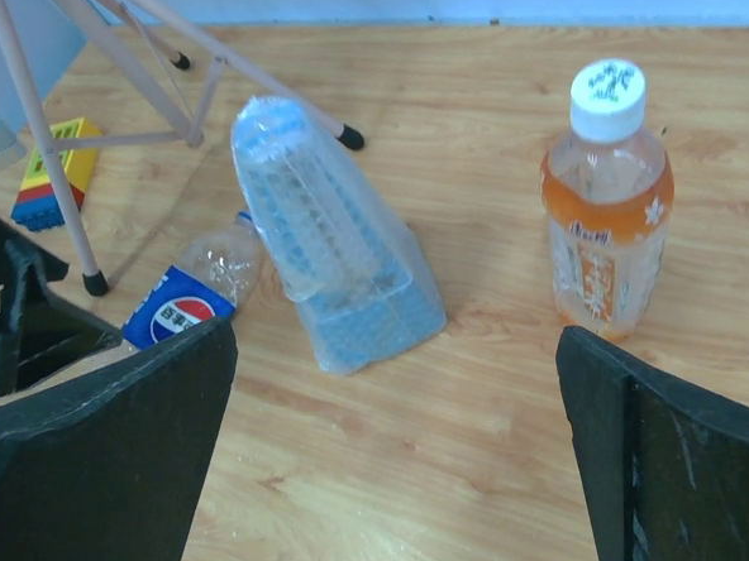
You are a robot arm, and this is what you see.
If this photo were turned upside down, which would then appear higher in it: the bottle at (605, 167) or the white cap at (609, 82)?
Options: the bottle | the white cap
the bottle
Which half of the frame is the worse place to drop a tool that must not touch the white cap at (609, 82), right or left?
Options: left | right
right
